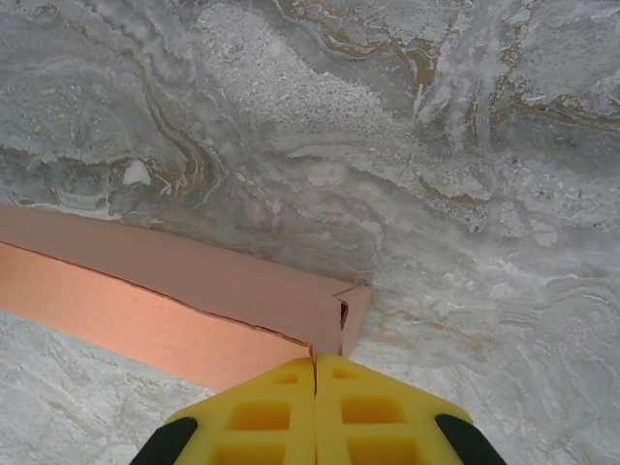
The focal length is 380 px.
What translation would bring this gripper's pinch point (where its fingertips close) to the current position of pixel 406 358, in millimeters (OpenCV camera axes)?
(52, 35, 118)

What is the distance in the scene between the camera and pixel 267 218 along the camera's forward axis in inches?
9.32

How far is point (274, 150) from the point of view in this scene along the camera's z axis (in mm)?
240

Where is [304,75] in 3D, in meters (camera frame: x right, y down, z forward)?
(-0.004, -0.101, 0.241)

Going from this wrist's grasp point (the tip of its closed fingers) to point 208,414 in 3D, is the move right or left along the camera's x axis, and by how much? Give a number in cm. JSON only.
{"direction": "left", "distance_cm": 1.9}

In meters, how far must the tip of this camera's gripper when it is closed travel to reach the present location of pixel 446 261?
0.14

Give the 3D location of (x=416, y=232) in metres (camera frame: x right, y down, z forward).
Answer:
(0.060, -0.001, 0.217)

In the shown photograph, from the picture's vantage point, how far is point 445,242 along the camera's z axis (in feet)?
0.70

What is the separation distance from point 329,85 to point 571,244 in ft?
0.54

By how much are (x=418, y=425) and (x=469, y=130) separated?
19.4cm

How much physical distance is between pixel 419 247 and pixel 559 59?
131 millimetres

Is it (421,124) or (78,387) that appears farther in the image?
(78,387)

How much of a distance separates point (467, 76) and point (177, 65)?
0.19m

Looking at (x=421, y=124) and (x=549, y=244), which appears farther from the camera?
(x=421, y=124)

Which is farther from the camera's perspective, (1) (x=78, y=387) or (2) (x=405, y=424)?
(1) (x=78, y=387)

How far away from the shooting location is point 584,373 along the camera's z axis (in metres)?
0.19

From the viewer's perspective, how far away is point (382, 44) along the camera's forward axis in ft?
0.76

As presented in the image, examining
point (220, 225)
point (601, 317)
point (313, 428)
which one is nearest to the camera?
point (313, 428)

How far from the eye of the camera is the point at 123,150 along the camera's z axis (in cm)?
26.5

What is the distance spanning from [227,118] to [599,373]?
10.12 inches

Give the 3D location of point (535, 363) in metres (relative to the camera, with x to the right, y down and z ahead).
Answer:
(0.118, 0.069, 0.197)

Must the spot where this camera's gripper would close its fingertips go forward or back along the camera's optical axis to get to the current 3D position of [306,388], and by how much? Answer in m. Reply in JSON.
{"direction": "back", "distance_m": 0.020}

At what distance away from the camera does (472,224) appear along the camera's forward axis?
21.1cm

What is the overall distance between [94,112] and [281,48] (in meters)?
0.14

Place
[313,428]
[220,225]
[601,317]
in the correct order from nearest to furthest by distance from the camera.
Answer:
1. [313,428]
2. [601,317]
3. [220,225]

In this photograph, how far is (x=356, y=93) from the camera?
0.23m

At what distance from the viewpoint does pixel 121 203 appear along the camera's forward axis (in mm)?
261
